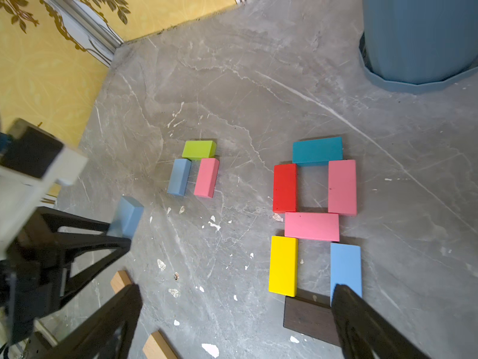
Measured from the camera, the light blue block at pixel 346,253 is 21.3 centimeters away.
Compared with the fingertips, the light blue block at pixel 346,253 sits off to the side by 11.9 centimeters to the right.
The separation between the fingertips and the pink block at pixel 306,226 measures 16.8 centimeters.
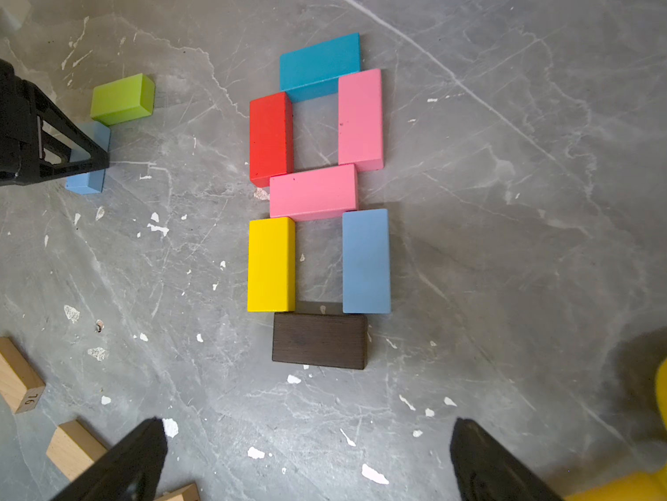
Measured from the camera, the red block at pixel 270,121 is 21.6 centimeters away.
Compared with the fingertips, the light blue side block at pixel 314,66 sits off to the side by 0.7 centimeters to the right.
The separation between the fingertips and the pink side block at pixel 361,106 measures 18.4 centimeters.
